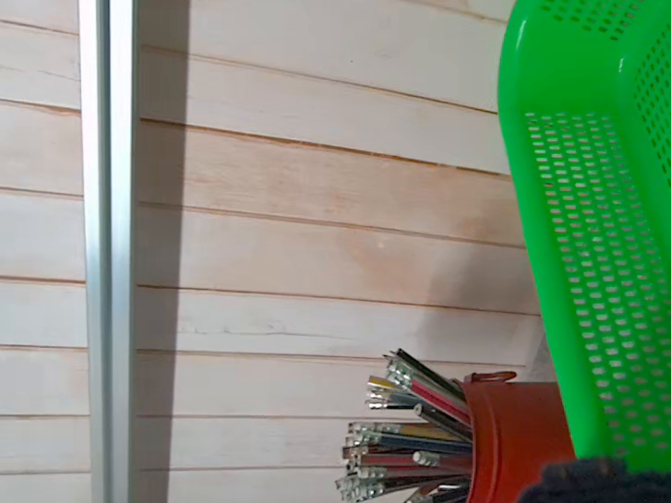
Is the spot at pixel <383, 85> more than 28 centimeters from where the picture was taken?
yes

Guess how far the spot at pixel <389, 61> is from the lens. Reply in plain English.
Estimated at 47.0 centimeters.

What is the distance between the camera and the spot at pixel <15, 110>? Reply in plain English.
48.1 centimeters or so.

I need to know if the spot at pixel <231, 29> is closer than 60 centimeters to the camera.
yes

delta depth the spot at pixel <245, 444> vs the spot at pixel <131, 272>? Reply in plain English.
Roughly 14.8 centimeters.

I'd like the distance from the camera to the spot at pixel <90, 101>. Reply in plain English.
Estimated at 44.4 centimeters.

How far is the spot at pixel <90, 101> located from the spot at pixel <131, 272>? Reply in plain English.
About 12.8 centimeters apart.

